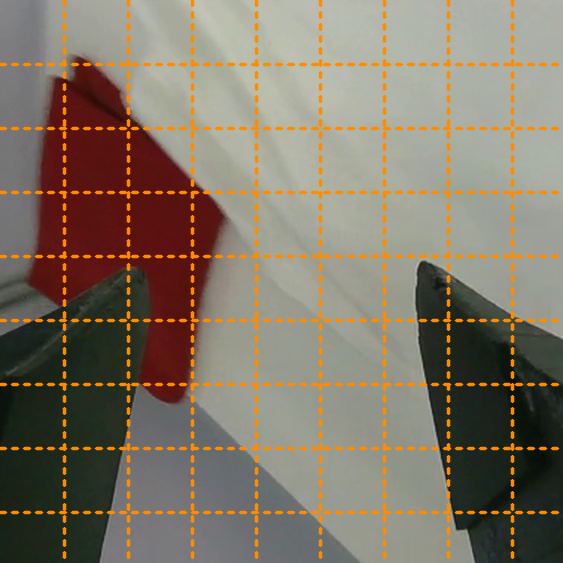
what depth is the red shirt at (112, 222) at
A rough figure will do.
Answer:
500 millimeters
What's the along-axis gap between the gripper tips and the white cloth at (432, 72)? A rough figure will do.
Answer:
171 millimeters
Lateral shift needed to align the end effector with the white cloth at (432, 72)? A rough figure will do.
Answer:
80 millimeters to the right
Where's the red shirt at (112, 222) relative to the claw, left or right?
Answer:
left
